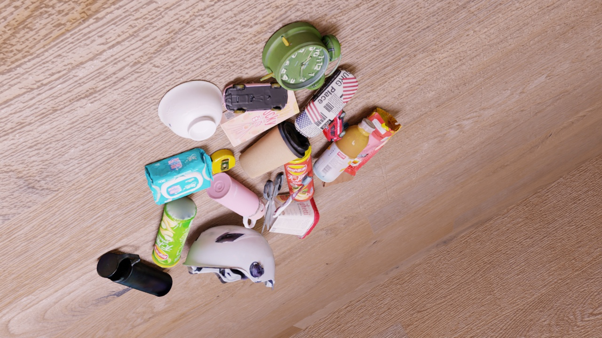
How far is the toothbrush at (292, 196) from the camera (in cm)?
107.5
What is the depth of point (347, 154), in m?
1.019
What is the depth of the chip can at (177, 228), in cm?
101.9
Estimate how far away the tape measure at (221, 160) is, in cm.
92.7
